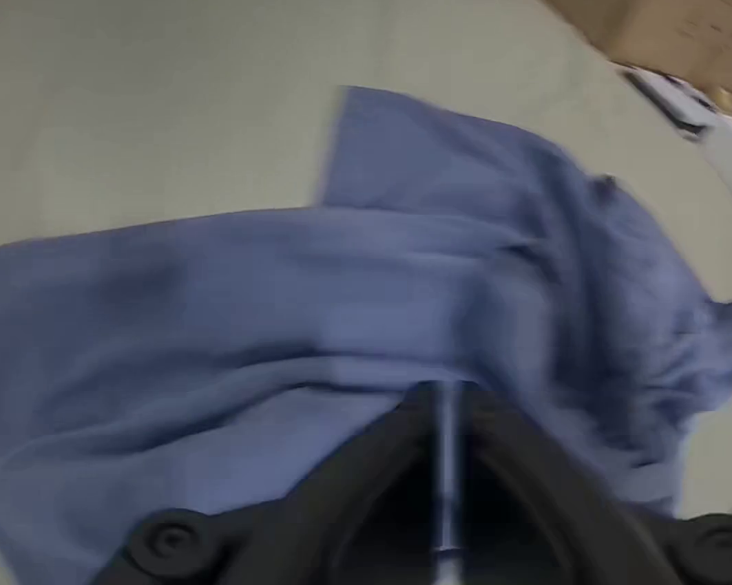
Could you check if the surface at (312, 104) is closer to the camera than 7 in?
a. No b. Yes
a.
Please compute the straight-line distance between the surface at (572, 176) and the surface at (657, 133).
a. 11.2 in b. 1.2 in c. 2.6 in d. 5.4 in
a.
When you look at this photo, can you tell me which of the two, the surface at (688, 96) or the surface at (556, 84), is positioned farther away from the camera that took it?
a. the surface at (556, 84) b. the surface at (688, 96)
b.
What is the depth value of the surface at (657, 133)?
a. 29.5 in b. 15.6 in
b.
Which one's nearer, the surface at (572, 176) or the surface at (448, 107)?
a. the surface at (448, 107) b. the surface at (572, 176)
b.
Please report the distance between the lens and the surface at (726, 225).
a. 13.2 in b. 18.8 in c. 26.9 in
a.
